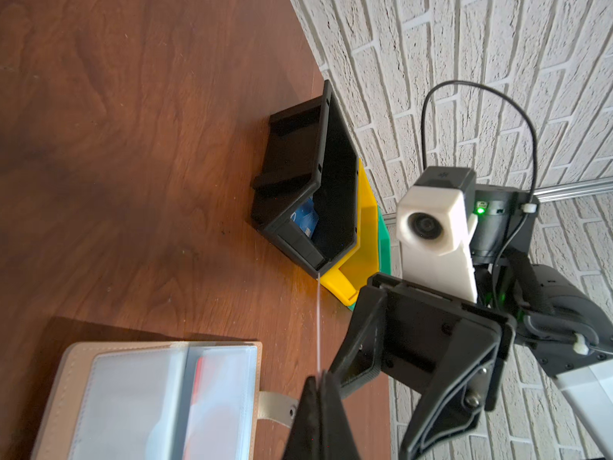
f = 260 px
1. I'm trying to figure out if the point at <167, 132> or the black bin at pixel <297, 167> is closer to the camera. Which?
point at <167, 132>
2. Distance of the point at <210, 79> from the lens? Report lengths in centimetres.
24.2
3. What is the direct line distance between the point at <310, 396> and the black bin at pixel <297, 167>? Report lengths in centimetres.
20.7
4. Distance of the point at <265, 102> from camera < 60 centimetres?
Yes
